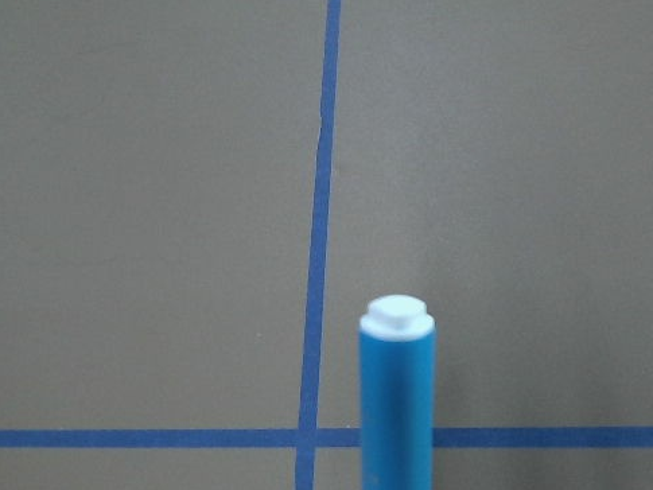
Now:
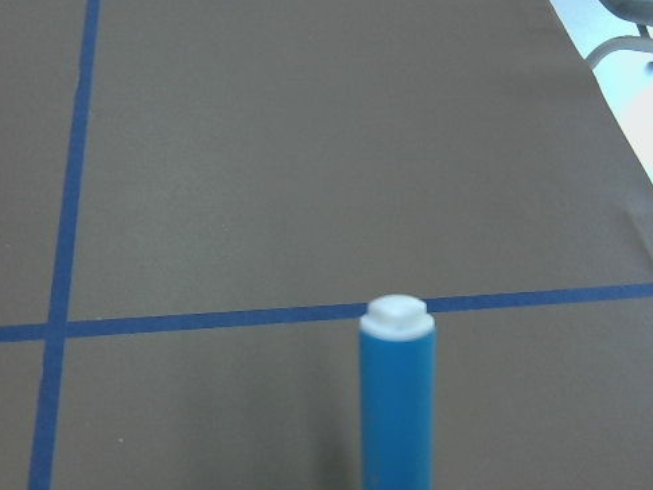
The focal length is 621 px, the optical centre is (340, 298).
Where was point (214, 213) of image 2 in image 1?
[468, 293]
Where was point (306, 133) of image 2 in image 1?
[579, 180]
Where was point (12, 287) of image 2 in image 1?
[264, 381]
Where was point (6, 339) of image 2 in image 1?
[259, 442]
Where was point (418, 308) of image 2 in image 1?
moved
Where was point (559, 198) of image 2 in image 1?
out of view
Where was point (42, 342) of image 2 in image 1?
[293, 448]
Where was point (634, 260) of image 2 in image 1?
out of view
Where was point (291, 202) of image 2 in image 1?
[560, 278]
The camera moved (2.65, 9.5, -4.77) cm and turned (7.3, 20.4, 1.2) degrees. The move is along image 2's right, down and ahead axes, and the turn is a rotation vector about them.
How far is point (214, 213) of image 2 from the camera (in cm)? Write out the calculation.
Match in image 1: (468, 293)
Lens distortion: small
Corrected for the turn = (468, 293) rotated by (-7.3, -20.4, -1.2) degrees = (245, 373)
Shift in y = 373 - 213 = 160 px
Pixels from centre = 373 - 298 = 75 px
Depth = (focal length * move down - pixels from centre * move ahead) / shift = (621 * 9.5 - 75 * (-4.77)) / 160 = (5899.5 - (-357.75)) / 160 = 6257.25 / 160 = 39.1 cm
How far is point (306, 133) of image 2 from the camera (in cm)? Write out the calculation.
Match in image 1: (579, 180)
Lens distortion: small
Corrected for the turn = (579, 180) rotated by (-7.3, -20.4, -1.2) degrees = (344, 264)
Shift in y = 264 - 133 = 131 px
Pixels from centre = 264 - 298 = -34 px
Depth = (focal length * move down - pixels from centre * move ahead) / shift = (621 * 9.5 - (-34) * (-4.77)) / 131 = (5899.5 - 162.18) / 131 = 5737.32 / 131 = 43.8 cm
